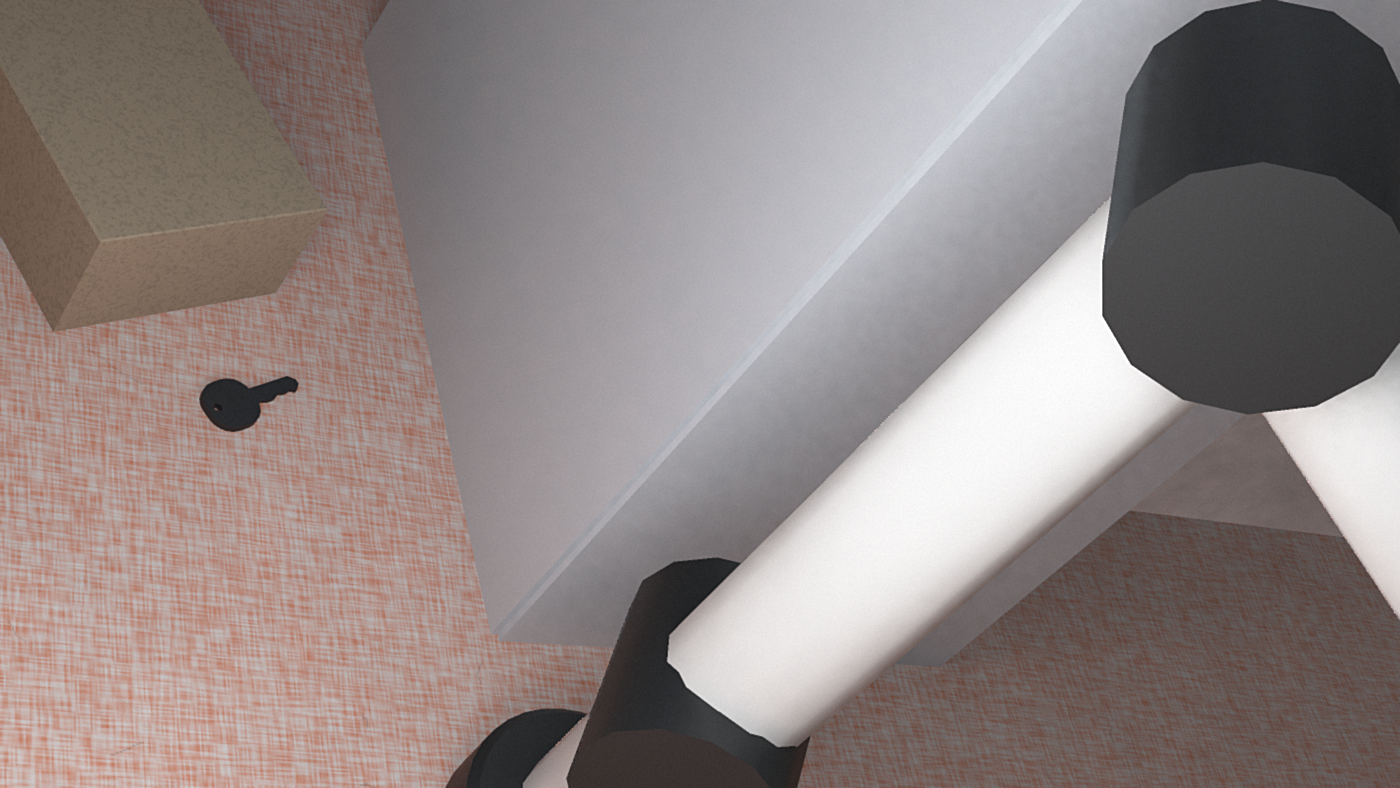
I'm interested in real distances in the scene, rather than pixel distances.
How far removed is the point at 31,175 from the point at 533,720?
0.318m

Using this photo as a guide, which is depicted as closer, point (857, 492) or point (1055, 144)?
point (857, 492)

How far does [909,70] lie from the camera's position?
2.316 feet

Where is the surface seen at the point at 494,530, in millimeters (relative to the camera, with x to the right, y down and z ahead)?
(-94, 62, 913)

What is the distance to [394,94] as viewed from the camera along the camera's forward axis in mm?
1060

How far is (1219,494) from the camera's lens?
997 millimetres

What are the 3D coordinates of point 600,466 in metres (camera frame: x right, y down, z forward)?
(-0.042, 0.031, 0.844)

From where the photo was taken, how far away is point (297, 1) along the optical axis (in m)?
1.096

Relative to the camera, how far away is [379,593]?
0.884 metres

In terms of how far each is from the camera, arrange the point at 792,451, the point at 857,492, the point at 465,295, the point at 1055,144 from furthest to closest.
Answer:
the point at 465,295 → the point at 792,451 → the point at 1055,144 → the point at 857,492

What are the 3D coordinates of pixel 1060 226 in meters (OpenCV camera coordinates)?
(0.134, -0.062, 0.745)

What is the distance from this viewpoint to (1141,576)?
3.926 feet

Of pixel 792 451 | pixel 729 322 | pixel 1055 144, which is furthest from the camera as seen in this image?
pixel 792 451

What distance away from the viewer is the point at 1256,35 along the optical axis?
1.862 feet

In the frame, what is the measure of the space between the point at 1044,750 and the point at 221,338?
0.475 metres

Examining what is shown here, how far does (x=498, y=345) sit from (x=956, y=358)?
34.7 centimetres

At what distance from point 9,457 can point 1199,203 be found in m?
0.517

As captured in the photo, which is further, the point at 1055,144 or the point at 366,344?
the point at 366,344

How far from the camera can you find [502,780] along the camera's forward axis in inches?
32.12

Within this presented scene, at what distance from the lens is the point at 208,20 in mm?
950

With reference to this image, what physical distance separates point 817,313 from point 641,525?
148mm

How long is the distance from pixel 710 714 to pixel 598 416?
17.6cm

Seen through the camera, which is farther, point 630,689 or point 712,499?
point 712,499
